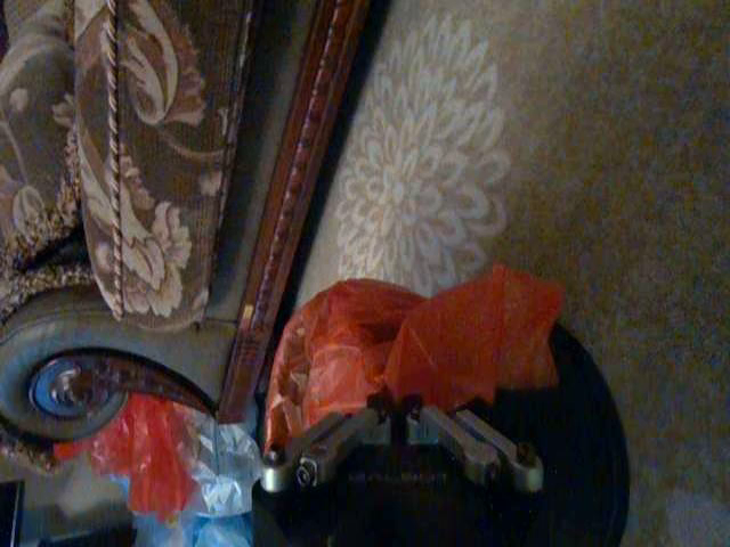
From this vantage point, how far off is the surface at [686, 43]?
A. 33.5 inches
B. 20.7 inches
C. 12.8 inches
C
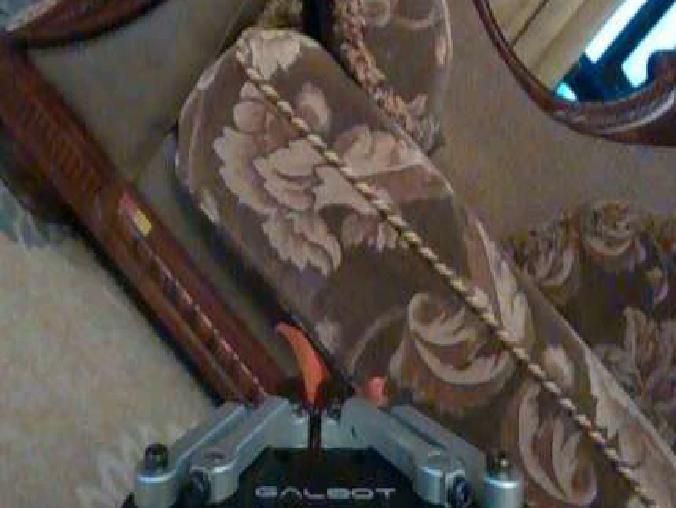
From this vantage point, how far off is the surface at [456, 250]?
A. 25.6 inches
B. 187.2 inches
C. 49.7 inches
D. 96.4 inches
A
